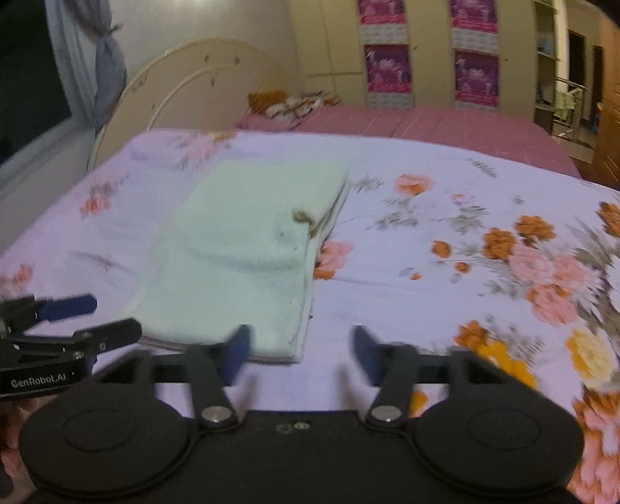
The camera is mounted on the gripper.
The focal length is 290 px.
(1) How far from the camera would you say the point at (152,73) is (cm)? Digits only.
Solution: 104.1
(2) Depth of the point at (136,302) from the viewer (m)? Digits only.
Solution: 0.248
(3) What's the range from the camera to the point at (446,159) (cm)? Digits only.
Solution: 41.3
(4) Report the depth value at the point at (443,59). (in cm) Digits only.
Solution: 173.8
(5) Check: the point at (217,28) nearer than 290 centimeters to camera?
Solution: yes
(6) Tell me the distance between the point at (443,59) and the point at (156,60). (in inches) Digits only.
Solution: 83.1
